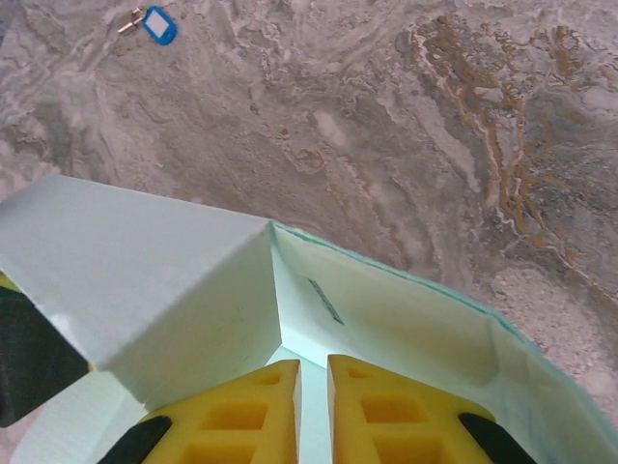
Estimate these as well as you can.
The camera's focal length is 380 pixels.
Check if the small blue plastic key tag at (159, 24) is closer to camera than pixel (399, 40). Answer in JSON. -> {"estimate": false}
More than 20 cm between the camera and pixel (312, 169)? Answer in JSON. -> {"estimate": true}
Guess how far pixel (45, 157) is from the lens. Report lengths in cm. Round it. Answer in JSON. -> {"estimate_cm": 37}
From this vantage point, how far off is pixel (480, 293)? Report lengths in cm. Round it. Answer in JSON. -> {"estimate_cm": 20}
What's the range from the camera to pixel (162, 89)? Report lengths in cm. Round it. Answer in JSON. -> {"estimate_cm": 32}
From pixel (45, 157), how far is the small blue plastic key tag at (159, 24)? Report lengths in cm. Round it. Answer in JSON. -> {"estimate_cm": 17}
